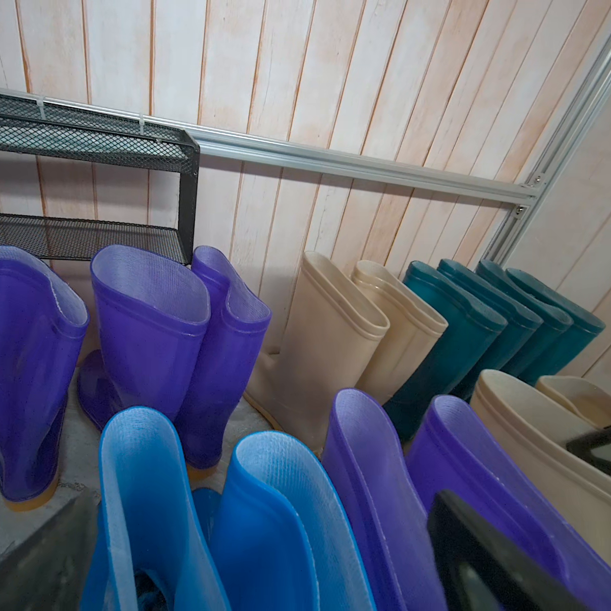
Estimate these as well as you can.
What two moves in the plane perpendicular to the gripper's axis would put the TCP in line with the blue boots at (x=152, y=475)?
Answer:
6.9 centimeters left, then 9.5 centimeters down
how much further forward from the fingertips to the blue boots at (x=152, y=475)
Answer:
about 8.7 centimeters
